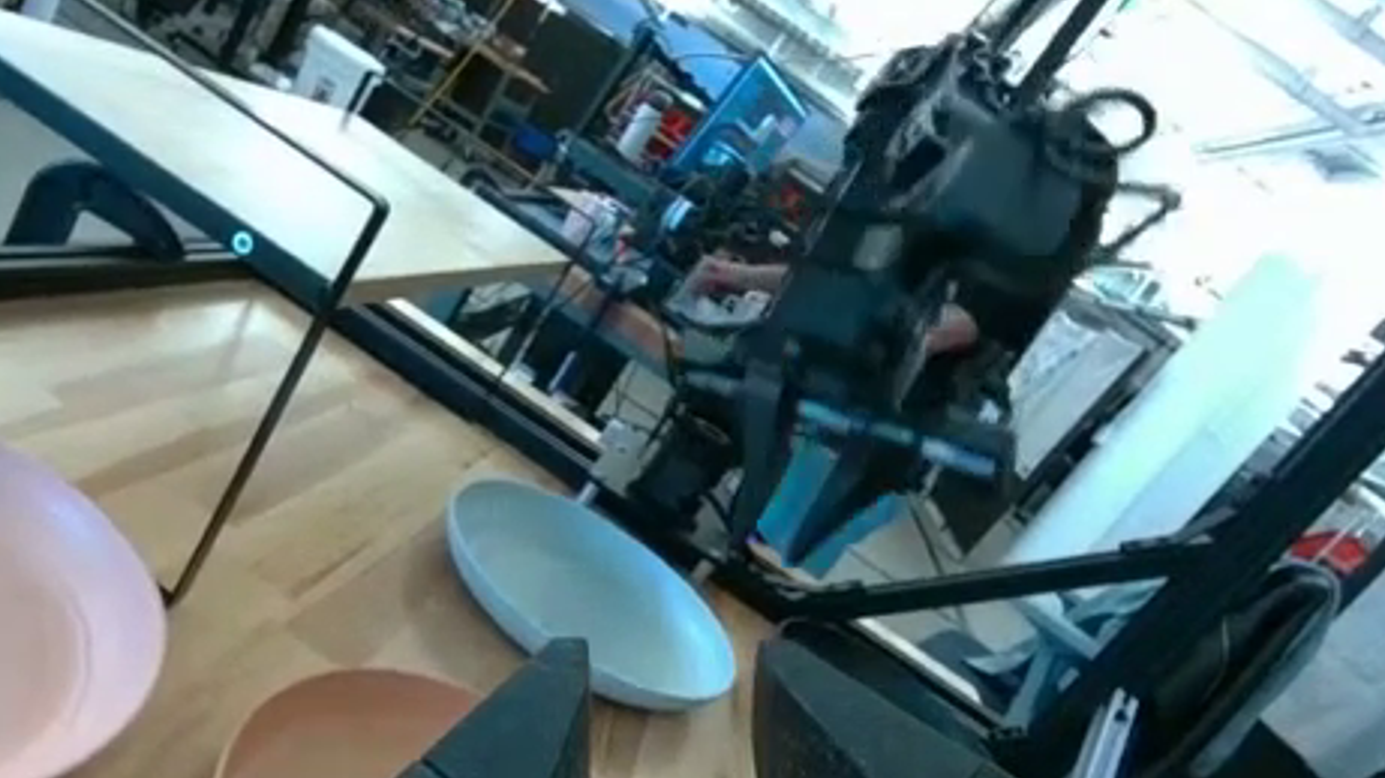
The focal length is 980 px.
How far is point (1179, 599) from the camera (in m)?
0.736
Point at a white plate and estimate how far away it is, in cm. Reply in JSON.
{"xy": [566, 578], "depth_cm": 62.1}
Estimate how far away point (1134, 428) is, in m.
4.034
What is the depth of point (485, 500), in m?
0.617
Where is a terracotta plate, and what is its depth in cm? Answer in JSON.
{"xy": [337, 731], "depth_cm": 37.7}
